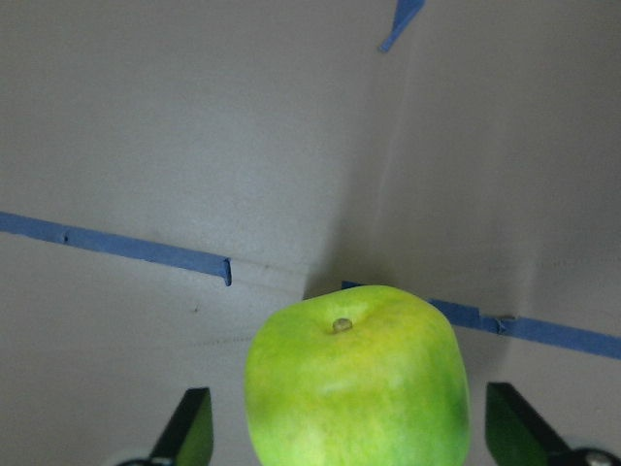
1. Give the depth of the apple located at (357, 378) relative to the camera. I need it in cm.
Looks like 13.3 cm.
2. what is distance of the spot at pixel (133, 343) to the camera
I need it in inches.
Roughly 8.7 in.
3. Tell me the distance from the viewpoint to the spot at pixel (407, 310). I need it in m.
0.153 m or so.
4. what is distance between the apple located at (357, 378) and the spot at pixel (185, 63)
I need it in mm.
That's roughly 138 mm.
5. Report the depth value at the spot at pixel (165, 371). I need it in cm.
It's roughly 22.3 cm from the lens.
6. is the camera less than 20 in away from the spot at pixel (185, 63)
yes
